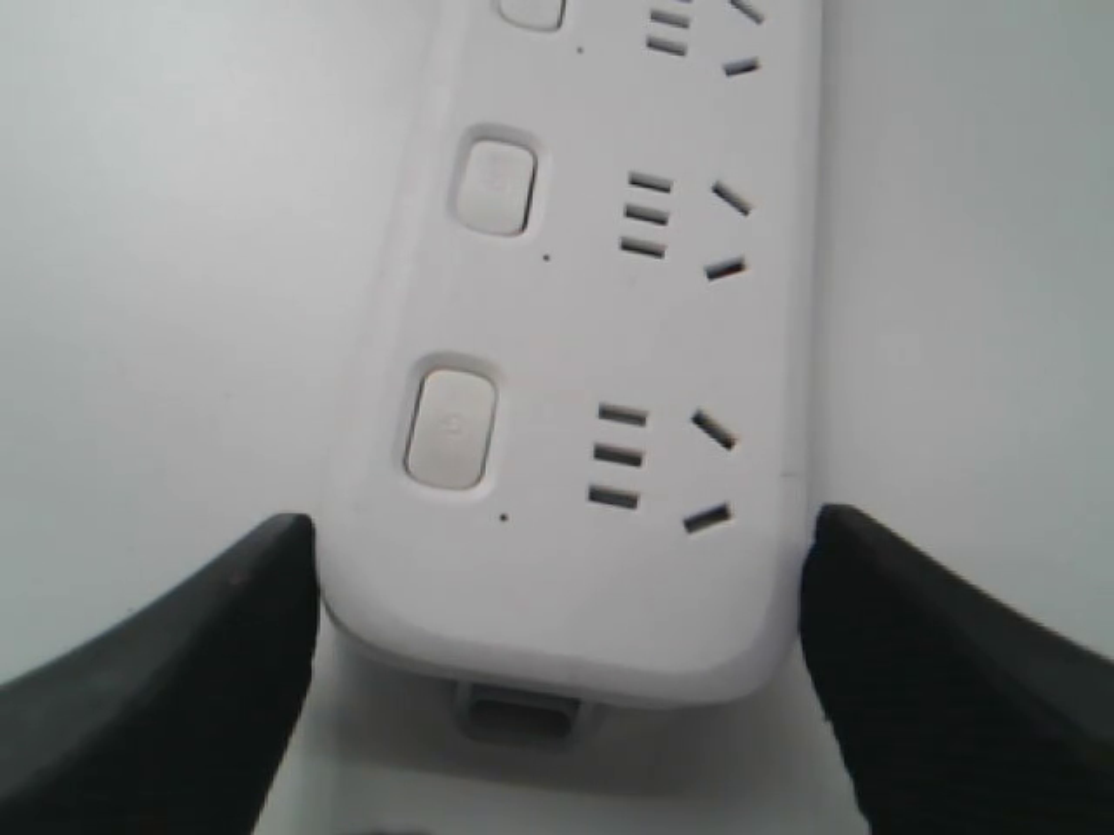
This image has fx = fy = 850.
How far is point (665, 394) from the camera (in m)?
0.131
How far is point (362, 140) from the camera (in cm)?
17.5
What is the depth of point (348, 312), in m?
0.161
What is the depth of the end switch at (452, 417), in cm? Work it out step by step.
Actual size ≈ 1.8 cm
Edge pixels: (440, 487), (462, 369)
Size in pixels = √((462 - 440)² + (487 - 369)²) = 120 px
Depth = focal length · actual size / size in pixels = 850 · 1.8 / 120 = 12.8 cm
